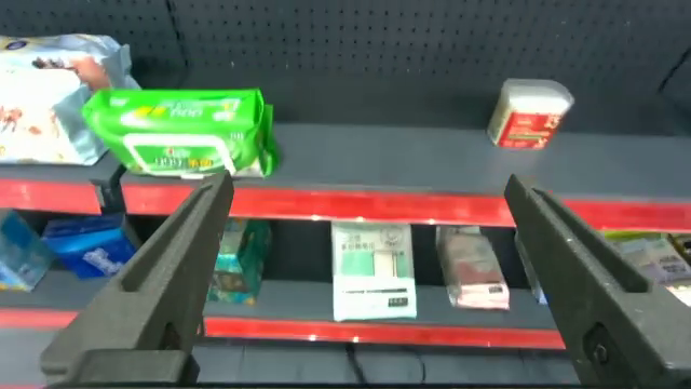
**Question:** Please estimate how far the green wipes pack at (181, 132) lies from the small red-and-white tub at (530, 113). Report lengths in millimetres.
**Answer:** 440 millimetres

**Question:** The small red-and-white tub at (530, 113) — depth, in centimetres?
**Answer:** 47.4 centimetres

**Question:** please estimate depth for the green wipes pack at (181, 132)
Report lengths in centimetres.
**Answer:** 39.7 centimetres

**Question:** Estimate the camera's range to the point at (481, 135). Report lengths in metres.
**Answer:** 0.541 metres

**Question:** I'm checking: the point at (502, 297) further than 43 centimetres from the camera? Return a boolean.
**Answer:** true

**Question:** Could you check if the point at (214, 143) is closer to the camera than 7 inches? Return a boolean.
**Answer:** false

